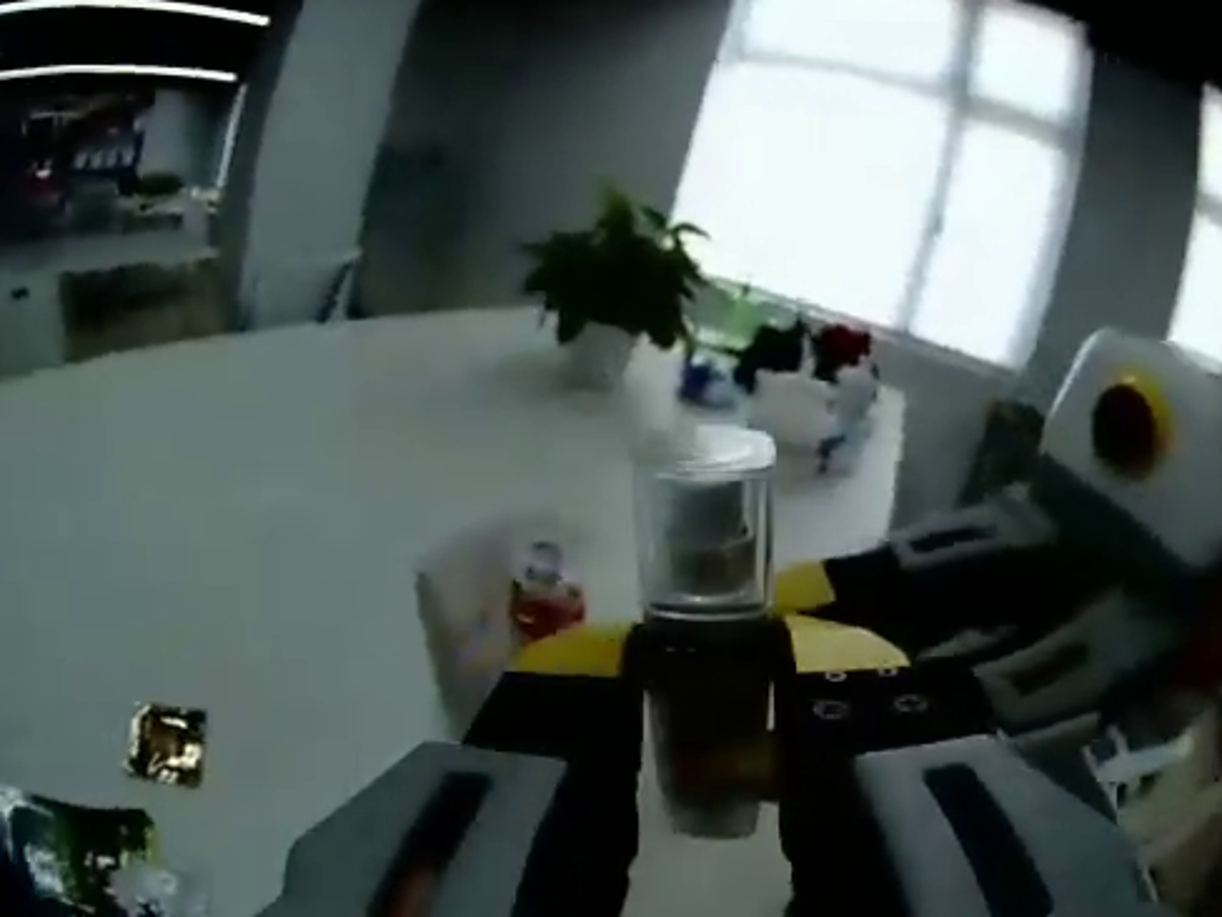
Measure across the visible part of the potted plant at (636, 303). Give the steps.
Actual size: about 27.0 cm
Edge pixels: (591, 229), (663, 347)
Apparent size = sqrt((663 - 591)^2 + (347 - 229)^2) = 138 px
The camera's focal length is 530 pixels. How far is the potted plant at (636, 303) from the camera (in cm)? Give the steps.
Depth = focal length * actual size / apparent size = 530 * 27.0 / 138 = 103.7 cm
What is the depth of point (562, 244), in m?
0.976
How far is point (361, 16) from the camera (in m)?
1.752
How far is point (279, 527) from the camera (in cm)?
38.5
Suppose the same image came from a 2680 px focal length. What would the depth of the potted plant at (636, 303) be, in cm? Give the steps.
Depth = focal length * actual size / apparent size = 2680 * 27.0 / 138 = 524.3 cm
